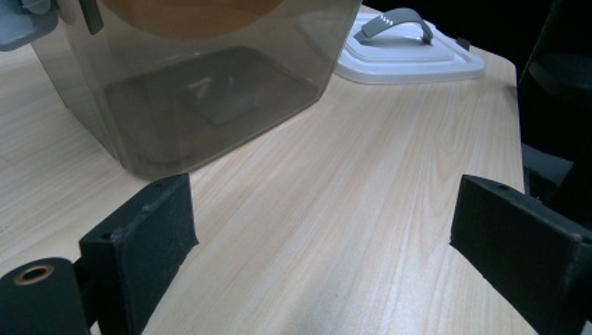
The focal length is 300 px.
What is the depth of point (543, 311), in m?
0.064
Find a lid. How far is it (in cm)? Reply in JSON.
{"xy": [395, 57], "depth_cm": 35.8}
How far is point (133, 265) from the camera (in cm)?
6.4
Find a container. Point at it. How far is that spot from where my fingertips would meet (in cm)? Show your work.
Where the fingertips would meet: pixel (321, 187), depth ≈ 11.4 cm
Container: pixel (182, 74), depth ≈ 15.2 cm
Ahead = object depth − fingertip depth = 15.2 − 11.4 = 3.8 cm
Right of the fingertips ≈ -6.7 cm
Down from the fingertips ≈ -5.4 cm
Distance = √(ahead² + right² + down²) = √(3.8² + (-6.7)² + (-5.4)²) = 9.4 cm
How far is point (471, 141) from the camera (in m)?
0.295
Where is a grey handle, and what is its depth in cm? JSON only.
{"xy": [401, 16], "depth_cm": 37.7}
